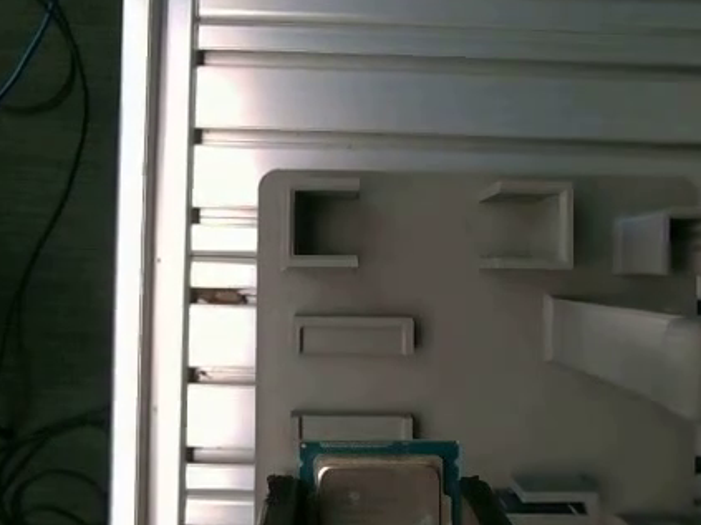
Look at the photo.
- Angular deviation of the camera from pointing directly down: 2 deg
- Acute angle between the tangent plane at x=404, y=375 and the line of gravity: 88 deg
